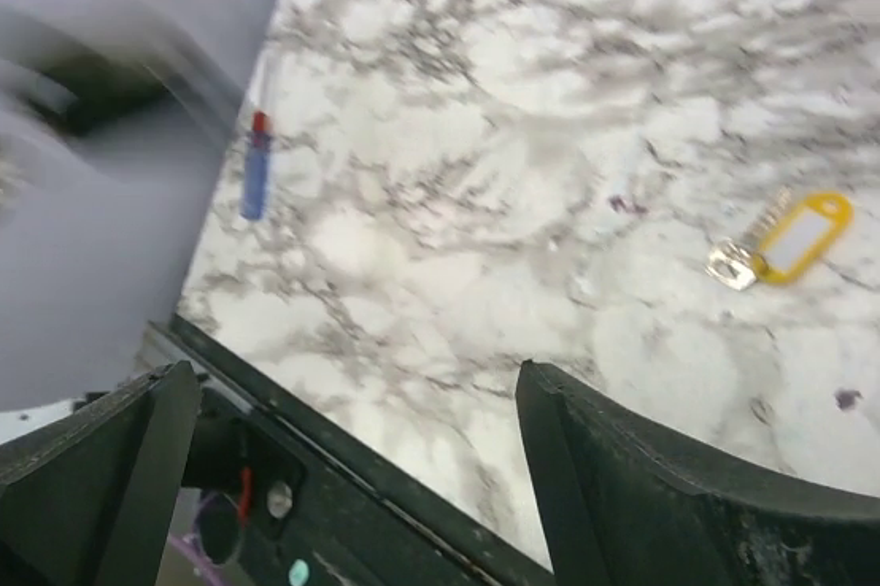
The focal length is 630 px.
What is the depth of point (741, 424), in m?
0.290
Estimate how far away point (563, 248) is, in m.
0.381
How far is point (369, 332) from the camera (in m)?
0.493
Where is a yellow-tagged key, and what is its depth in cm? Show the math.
Pixel: (814, 223)
Opposite edges: (782, 217), (820, 256)
Span in the image = sqrt((820 - 782)^2 + (256 - 217)^2) = 54 px
True span: about 2.4 cm
Distance = focal length * true span / span in the image = 630 * 2.4 / 54 = 28.0 cm
